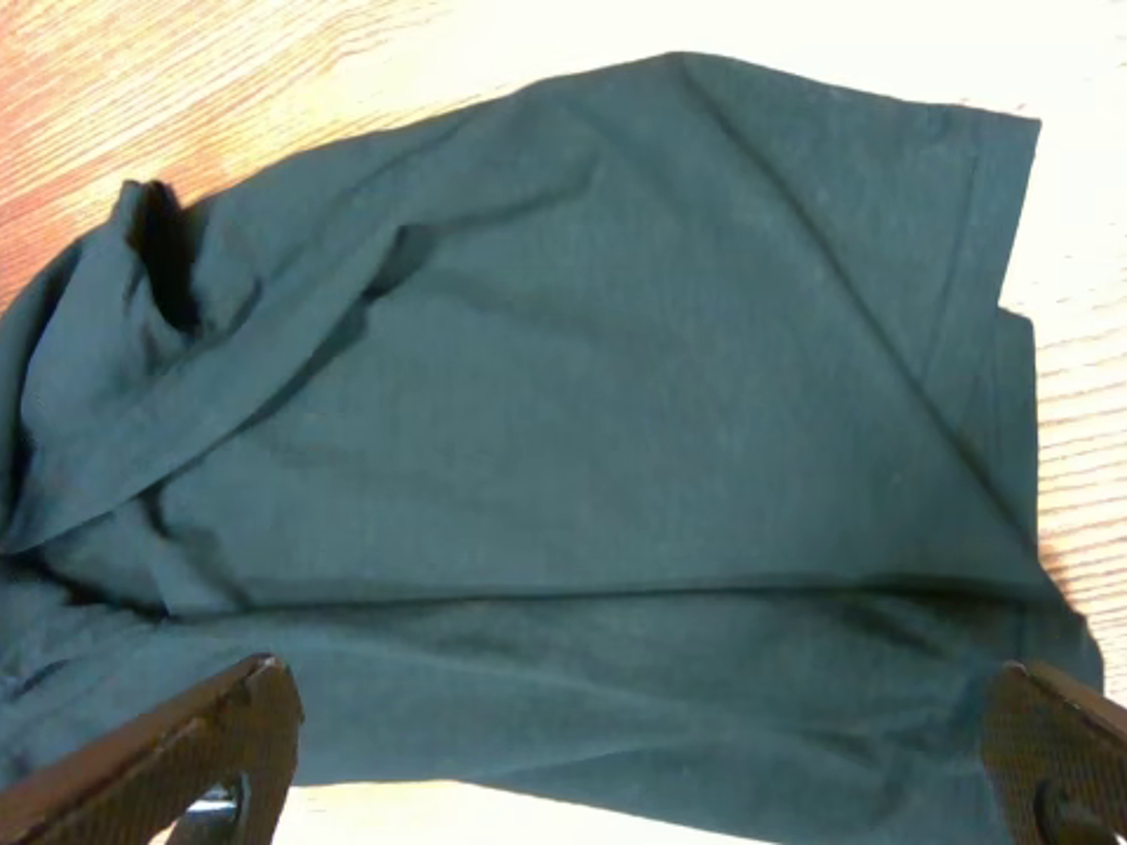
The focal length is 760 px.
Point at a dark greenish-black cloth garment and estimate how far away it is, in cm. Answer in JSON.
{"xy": [517, 421], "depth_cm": 33.1}
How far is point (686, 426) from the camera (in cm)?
31.0
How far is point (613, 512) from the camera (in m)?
0.322
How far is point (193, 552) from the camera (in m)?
0.387
